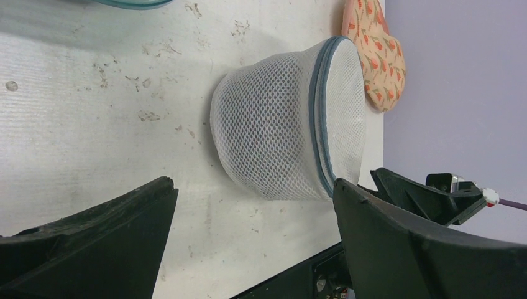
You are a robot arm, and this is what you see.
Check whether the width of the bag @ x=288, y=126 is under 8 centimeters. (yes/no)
No.
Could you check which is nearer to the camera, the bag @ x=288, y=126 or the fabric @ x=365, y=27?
bag
